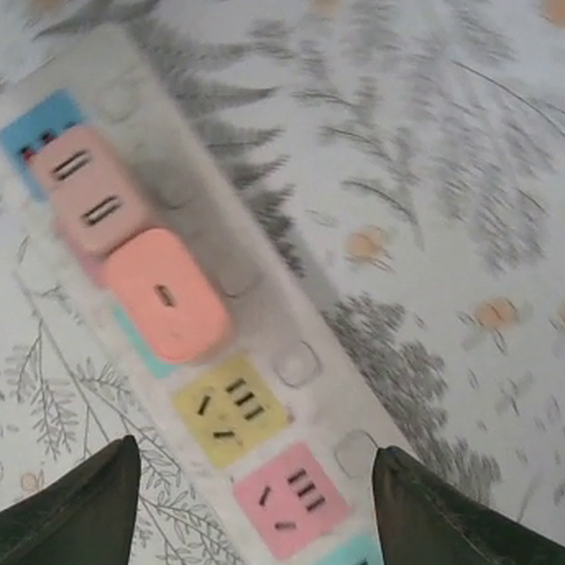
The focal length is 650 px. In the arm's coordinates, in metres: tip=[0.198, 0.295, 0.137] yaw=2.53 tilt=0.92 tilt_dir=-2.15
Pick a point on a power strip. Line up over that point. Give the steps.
Power strip: pixel (283, 475)
Where the gripper would land: (268, 438)
Error right in the image ≈ 0.005 m
Error up in the image ≈ -0.014 m
Image right, in the arm's axes = (cos(yaw), sin(yaw)) = (cos(2.53), sin(2.53)) = (-0.819, 0.574)
Image up, in the arm's axes = (-sin(yaw), cos(yaw)) = (-0.574, -0.819)
Move = error right × image right + error up × image up = 0.005 × (-0.819, 0.574) + (-0.014) × (-0.574, -0.819) = (0.004, 0.014) m
Goal = tip + move = (0.198, 0.295) + (0.004, 0.014) = (0.202, 0.309) m
Length of the move = √(0.004² + 0.014²) = 0.015 m
Lined up before moving (within 0.02 m)? 0.015 < 0.02, so yes
